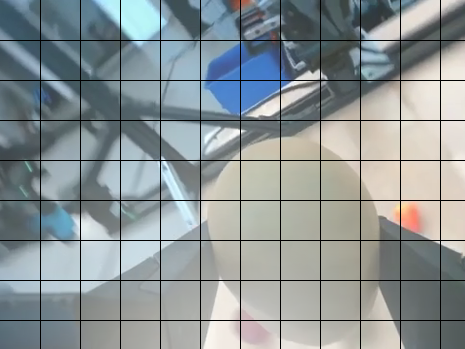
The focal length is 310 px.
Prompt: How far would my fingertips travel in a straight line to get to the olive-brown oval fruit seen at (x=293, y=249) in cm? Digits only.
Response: 2.7

